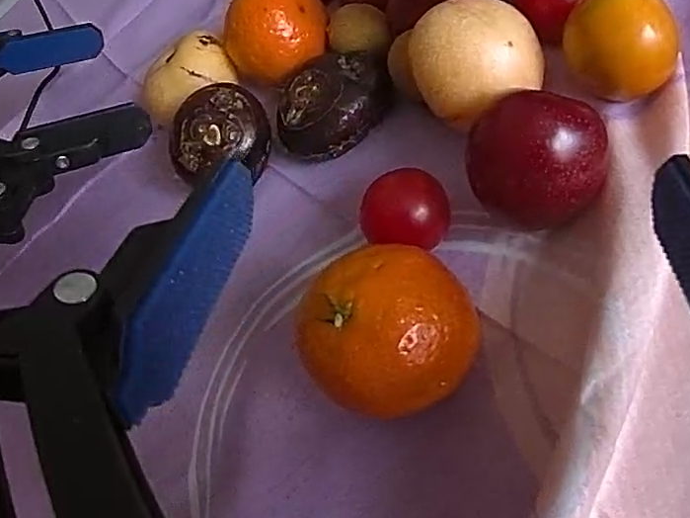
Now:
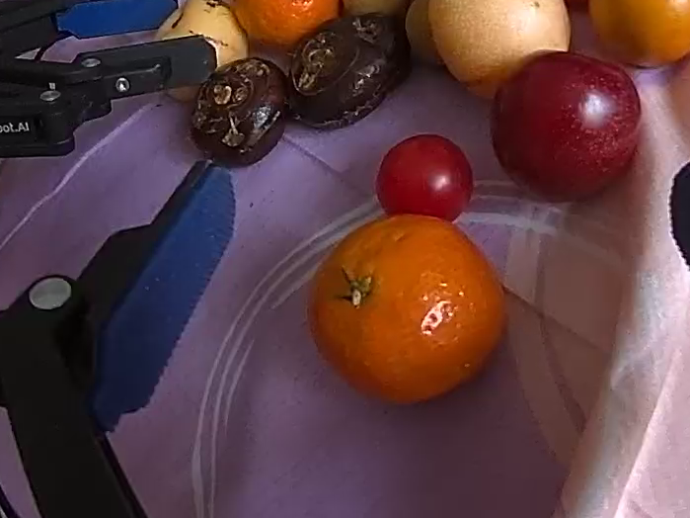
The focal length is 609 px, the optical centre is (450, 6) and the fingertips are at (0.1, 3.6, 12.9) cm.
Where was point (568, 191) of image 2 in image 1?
[539, 221]
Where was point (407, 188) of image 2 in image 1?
[388, 218]
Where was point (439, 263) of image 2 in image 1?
[415, 288]
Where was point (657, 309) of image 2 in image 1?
[625, 331]
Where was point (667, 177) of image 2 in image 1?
[636, 204]
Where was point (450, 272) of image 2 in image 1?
[425, 297]
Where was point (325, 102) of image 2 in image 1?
[311, 136]
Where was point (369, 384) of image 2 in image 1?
[352, 401]
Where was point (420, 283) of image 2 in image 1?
[397, 307]
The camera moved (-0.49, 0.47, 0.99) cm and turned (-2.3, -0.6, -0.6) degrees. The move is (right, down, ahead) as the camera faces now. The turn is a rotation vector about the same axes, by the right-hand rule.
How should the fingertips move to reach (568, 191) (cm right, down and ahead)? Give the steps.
Match in image 1: (539, 221)
Lens distortion: small
With the camera's turn undone = (539, 221) rotated by (2.3, 0.6, 0.6) degrees = (542, 195)
Parallax in x = 542 - 568 = -26 px
Pixels from centre = 542 - 450 = 92 px
Depth = (focal length × move right - pixels from centre × move ahead) / parallax = (609 × (-0.49) - 92 × 0.99) / (-26) = (-298.41 - 91.08) / (-26) = -389.49 / (-26) = 15.0 cm
Right of the camera ≈ 3.0 cm
Down from the camera ≈ 4.8 cm
Offset = (right, down, depth) - fingertips = (3.0, 4.8, 15.0) - (0.1, 3.6, 12.9) = (2.9, 1.2, 2.1) cm
Between the fingers? no
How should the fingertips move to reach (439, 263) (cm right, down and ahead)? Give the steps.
Match in image 1: (415, 288)
Lens distortion: too large to triangulate
Estimated depth ≈ 12.5 cm
Right of the camera ≈ -0.2 cm
Down from the camera ≈ 5.6 cm
Offset = (right, down, depth) - fingertips = (-0.2, 5.6, 12.5) - (0.1, 3.6, 12.9) = (-0.3, 2.0, -0.4) cm
Between the fingers? maybe
